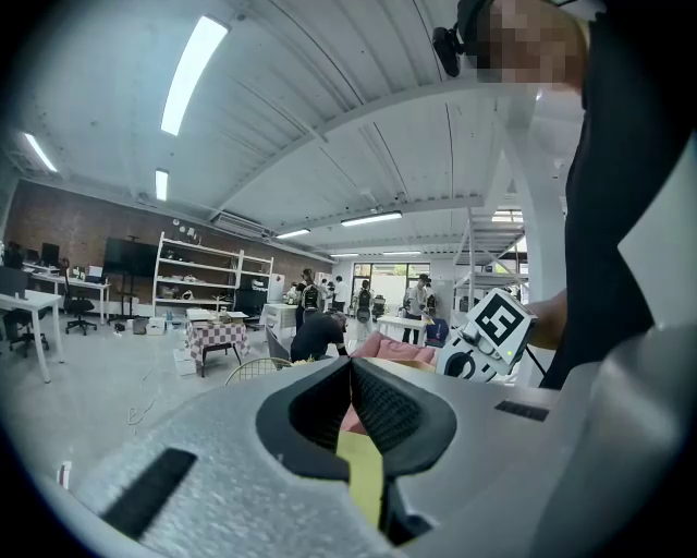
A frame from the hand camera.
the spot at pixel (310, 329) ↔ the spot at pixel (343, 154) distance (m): 2.1
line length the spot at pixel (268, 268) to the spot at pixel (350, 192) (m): 3.6
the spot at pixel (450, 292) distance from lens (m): 4.7
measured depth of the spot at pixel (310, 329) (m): 1.5
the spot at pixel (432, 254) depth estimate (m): 4.7
